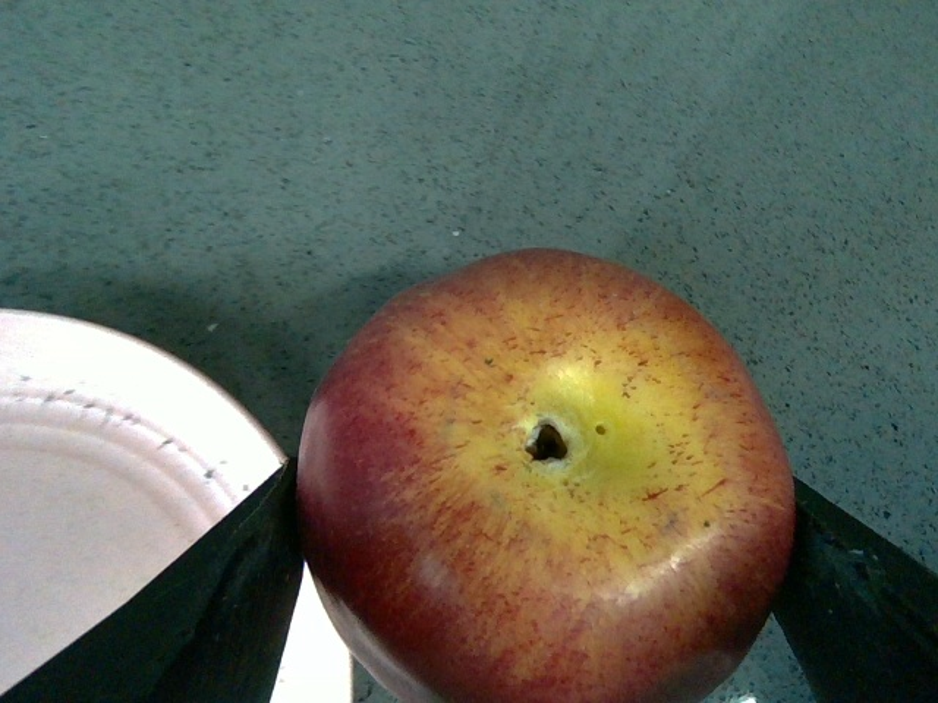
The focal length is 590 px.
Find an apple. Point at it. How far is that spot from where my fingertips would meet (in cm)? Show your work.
Where the fingertips would meet: pixel (519, 483), depth: about 10.2 cm
Apple: pixel (545, 491), depth: about 7.4 cm
Forward = object depth - fingertip depth = 7.4 - 10.2 = -2.8 cm
Right of the fingertips: about 0.1 cm
Down from the fingertips: about -0.5 cm
Straight-line distance = sqrt(forward^2 + right^2 + down^2) = sqrt((-2.8)^2 + 0.1^2 + (-0.5)^2) = 2.8 cm
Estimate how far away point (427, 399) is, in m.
0.078
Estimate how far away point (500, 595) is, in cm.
6.8
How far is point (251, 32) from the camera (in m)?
0.271
